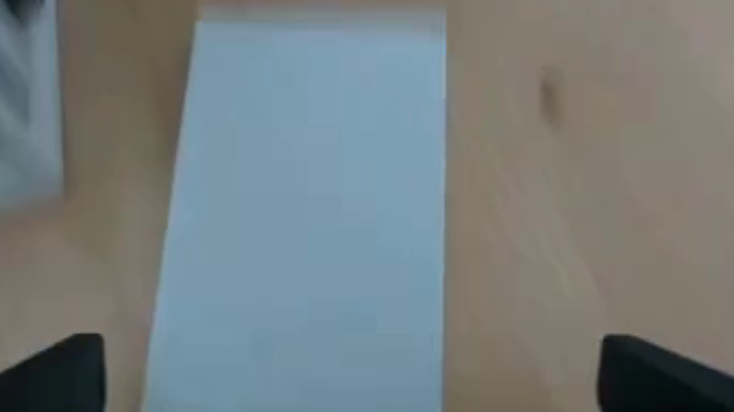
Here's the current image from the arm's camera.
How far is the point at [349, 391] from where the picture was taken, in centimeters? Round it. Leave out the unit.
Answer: 13
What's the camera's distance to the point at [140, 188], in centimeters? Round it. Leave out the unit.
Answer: 14
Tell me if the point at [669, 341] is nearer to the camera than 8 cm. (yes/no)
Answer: no
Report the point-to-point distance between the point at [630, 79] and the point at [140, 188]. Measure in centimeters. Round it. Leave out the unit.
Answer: 11
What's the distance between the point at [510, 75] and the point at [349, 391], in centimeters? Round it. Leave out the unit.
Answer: 8
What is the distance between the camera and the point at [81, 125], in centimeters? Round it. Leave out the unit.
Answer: 14
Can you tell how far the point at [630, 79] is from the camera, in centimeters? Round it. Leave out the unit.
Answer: 16
